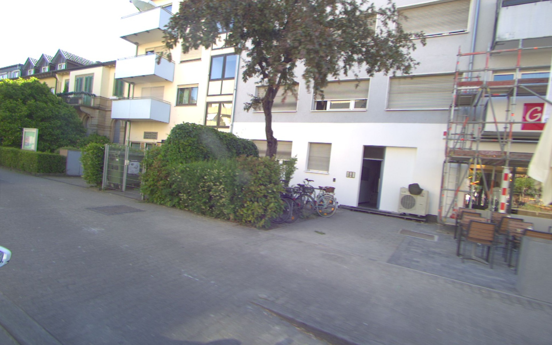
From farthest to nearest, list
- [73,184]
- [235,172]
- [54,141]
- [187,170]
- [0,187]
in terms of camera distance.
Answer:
[54,141] → [73,184] → [0,187] → [187,170] → [235,172]

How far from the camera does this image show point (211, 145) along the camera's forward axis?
9216 mm

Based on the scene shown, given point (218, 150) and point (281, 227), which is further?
point (218, 150)

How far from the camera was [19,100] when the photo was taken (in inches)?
638

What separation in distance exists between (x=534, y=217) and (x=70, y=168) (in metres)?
19.0

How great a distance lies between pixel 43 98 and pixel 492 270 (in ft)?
74.2

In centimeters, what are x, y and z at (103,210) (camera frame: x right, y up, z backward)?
(-415, -70, -677)

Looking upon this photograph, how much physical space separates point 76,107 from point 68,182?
555 inches

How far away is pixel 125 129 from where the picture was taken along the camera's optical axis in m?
21.3

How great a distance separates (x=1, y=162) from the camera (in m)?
14.2

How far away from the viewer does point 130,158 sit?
9.94 m

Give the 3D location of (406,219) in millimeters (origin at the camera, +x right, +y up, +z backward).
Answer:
(5046, -1473, -11082)

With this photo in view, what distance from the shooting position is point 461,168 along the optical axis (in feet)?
33.9

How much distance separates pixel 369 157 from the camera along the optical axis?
41.3 feet

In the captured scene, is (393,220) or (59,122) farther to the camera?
(59,122)

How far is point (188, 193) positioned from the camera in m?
7.77

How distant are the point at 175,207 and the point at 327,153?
7844mm

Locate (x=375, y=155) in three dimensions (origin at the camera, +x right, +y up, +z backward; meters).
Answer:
(4.34, 1.04, -12.48)

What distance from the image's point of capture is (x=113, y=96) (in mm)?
22273

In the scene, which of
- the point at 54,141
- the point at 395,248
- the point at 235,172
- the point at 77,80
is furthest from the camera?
the point at 77,80

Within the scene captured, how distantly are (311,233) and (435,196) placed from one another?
6.80 metres

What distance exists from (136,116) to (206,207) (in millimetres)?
14065

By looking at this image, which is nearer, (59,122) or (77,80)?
(59,122)
